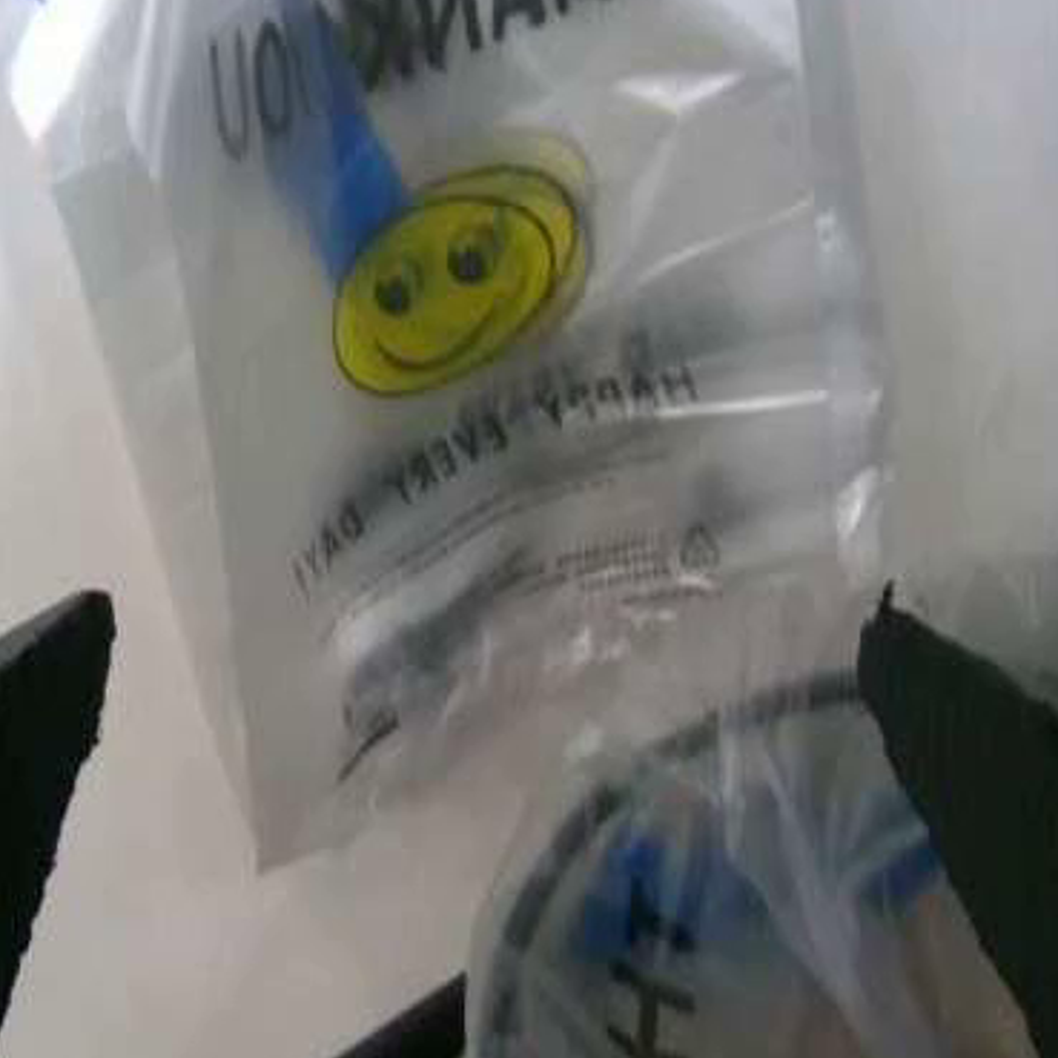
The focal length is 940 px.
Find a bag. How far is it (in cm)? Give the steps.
Location: (468, 245)
Opposite edges: (122, 404), (853, 158)
Size in the image = √((853 − 122)² + (404 − 158)²) = 771 px
Physical size ≈ 30.7 cm
Depth = focal length × physical size / size in the image = 940 × 30.7 / 771 = 37.4 cm
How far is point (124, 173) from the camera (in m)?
0.334
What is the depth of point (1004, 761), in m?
0.099
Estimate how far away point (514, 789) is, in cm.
49.6
